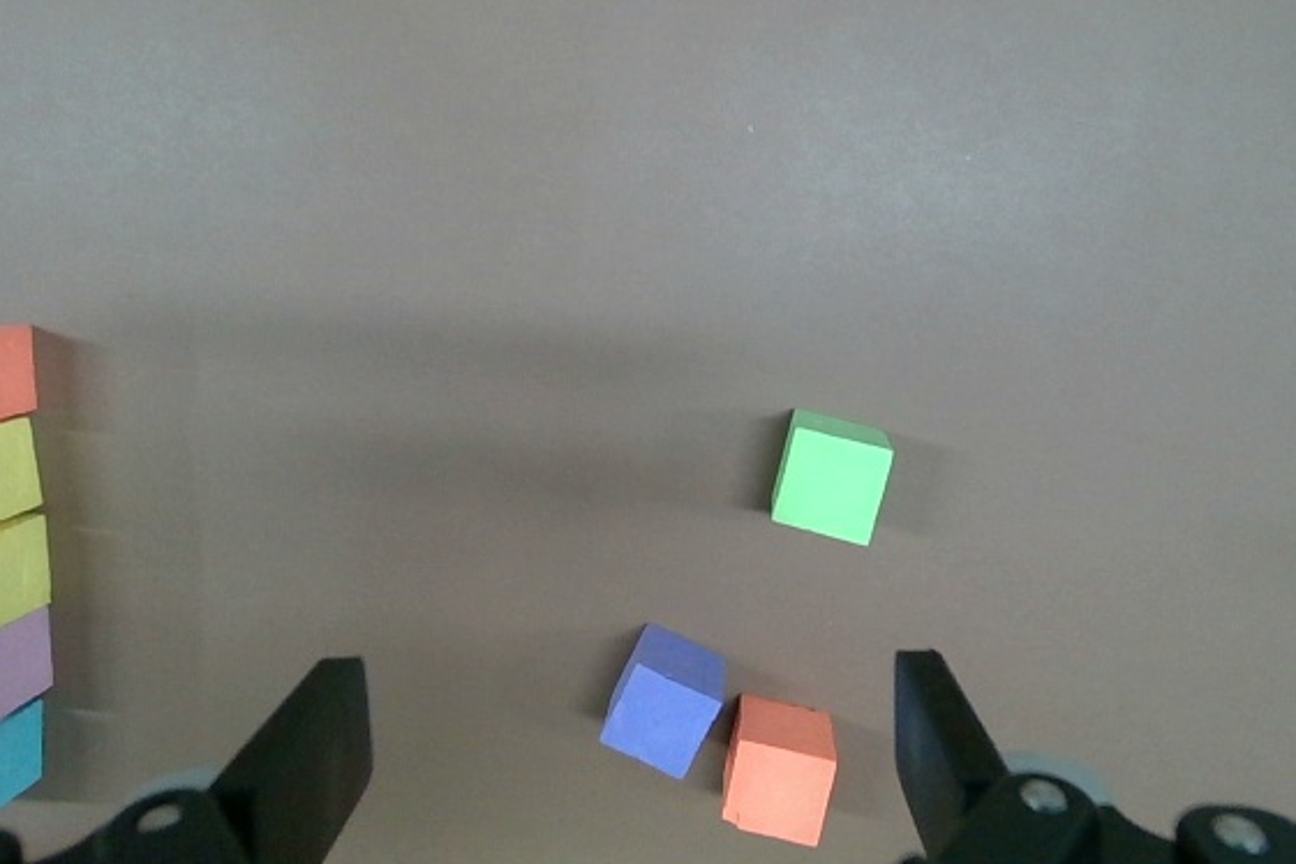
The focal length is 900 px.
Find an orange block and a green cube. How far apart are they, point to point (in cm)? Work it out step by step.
Orange block: at (784, 751), depth ≈ 55.3 cm
Green cube: at (835, 463), depth ≈ 52.7 cm
Gap in the image plane ≈ 18.6 cm
Depth gap = 55.3 - 52.7 = 2.6 cm
Total distance = sqrt(gap in the image plane^2 + depth gap^2) = sqrt(18.6^2 + 2.6^2) = 18.8 cm
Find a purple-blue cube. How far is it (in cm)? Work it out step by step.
Location: (666, 705)
Edge pixels: (639, 758), (694, 644)
Size in the image = sqrt((694 - 639)^2 + (758 - 644)^2) = 127 px
Actual size ≈ 7.7 cm
Depth = focal length * actual size / size in the image = 900 * 7.7 / 127 = 54.6 cm
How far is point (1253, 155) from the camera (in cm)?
54.9
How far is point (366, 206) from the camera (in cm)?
57.8
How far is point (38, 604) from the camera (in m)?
0.613
